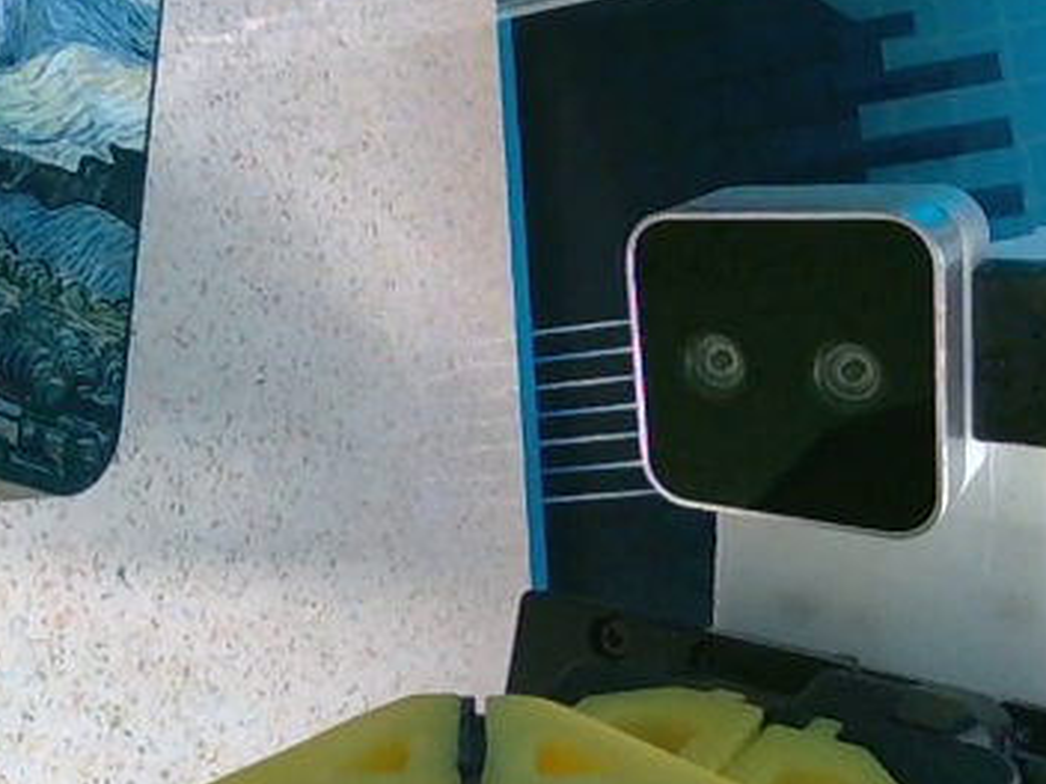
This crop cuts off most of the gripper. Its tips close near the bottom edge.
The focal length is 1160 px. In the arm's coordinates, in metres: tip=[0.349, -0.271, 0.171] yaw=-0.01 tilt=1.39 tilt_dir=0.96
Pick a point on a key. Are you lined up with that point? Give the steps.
Key: pixel (465, 755)
Spot straight below the gripper: left of the image
Gap right in the image ≈ -0.016 m, ignoring height (the point only appears right of the landing spot because of the viewpoint)
Gap up in the image ≈ -0.002 m
Image right, in the arm's axes = (cos(yaw), sin(yaw)) = (cos(-0.01), sin(-0.01)) = (1.000, -0.010)
Image up, in the arm's axes = (-sin(yaw), cos(yaw)) = (0.010, 1.000)
Move = gap right × image right + gap up × image up = -0.016 × (1.000, -0.010) + (-0.002) × (0.010, 1.000) = (-0.016, -0.002) m
New position = tip + move = (0.349, -0.271) + (-0.016, -0.002) = (0.333, -0.273) m
Distance to move = √((-0.016)² + (-0.002)²) = 0.016 m
Lined up (within 0.02 m)? 0.016 < 0.02, so yes
